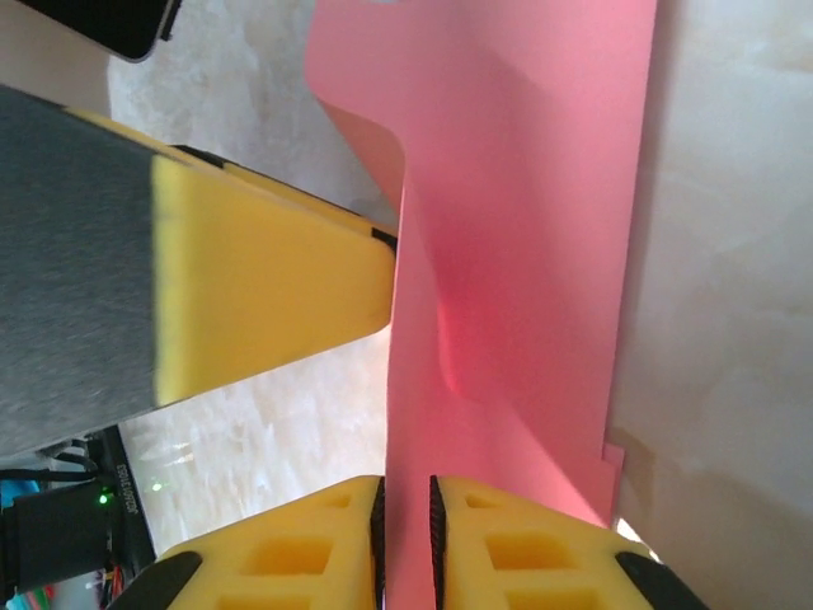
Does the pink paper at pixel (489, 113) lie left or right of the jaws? right
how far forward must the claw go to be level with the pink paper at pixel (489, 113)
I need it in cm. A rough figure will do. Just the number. 6
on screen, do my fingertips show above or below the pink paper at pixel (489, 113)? below
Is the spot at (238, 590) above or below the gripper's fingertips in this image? below
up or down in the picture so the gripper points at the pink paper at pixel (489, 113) up
